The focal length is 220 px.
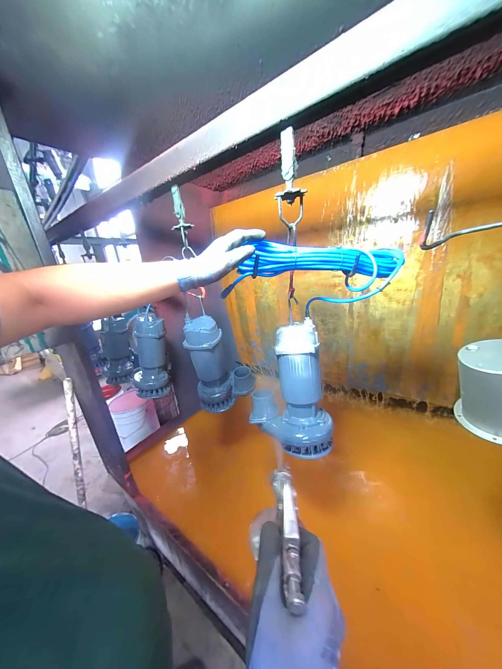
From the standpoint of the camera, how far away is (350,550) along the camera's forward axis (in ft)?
2.802

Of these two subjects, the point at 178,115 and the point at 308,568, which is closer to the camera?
the point at 308,568

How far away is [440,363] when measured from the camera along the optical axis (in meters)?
1.088

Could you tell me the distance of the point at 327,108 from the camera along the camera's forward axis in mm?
425

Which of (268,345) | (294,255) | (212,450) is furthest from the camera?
(268,345)

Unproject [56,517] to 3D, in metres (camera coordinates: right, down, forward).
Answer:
(-0.204, 0.192, 0.230)

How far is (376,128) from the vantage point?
1.031 meters

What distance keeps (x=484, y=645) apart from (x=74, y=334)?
5.195 ft

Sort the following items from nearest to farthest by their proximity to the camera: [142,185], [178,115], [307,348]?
1. [307,348]
2. [142,185]
3. [178,115]

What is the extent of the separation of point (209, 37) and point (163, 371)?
1.171m

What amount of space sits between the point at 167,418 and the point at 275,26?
201.8 centimetres

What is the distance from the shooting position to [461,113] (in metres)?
0.918

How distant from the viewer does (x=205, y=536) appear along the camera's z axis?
1.022 m

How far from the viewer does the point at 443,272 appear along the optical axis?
0.958 meters

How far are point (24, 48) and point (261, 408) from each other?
45.26 inches

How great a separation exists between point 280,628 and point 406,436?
1327 millimetres

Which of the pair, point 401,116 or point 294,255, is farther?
point 401,116

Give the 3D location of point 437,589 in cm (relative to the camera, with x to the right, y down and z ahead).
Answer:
(61.8, 84.5, 72.5)

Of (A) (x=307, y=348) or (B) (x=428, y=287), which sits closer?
(A) (x=307, y=348)

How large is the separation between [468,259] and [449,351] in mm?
423

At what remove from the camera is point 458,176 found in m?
0.876

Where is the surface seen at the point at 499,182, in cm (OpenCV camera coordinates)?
(90.4, -55.3, 79.7)

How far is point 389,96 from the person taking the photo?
830 mm
